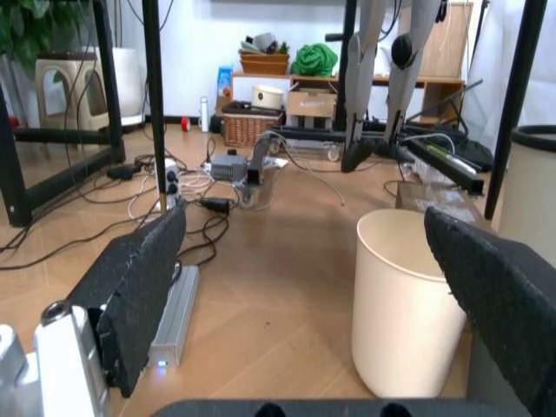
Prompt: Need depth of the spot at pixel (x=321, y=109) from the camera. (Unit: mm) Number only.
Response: 2004

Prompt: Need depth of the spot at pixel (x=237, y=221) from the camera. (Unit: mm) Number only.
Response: 1192

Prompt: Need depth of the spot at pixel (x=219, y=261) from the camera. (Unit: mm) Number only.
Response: 958

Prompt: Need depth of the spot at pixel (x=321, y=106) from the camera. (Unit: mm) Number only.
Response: 2015

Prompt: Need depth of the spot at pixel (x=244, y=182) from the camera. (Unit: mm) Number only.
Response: 1239

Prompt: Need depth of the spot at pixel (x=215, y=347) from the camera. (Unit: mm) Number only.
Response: 675

